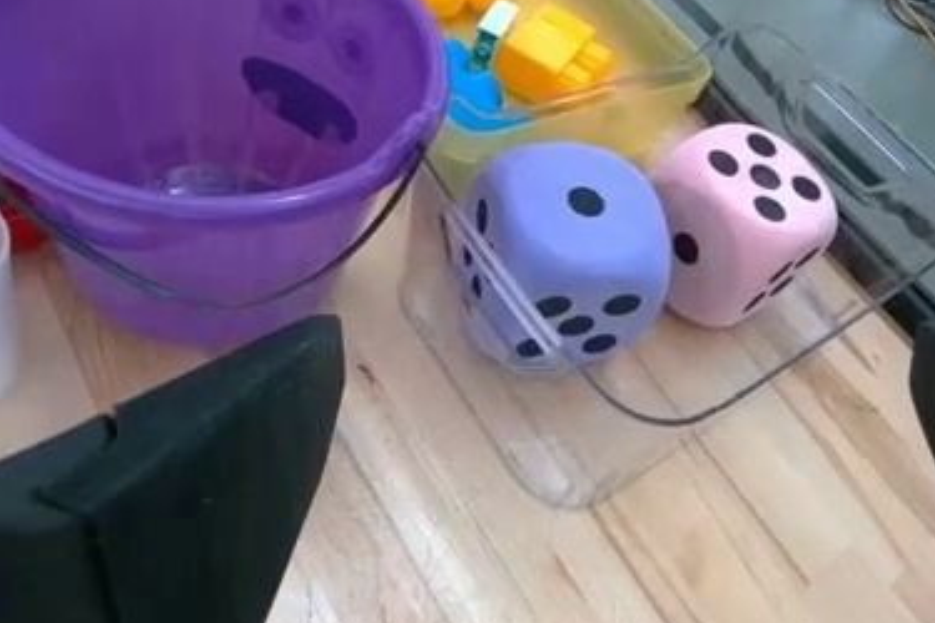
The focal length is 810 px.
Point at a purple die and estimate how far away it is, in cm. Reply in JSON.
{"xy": [564, 208], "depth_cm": 35.0}
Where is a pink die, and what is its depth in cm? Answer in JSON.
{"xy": [746, 200], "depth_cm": 39.4}
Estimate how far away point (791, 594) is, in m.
0.360
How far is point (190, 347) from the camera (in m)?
0.338
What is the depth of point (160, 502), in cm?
6.7
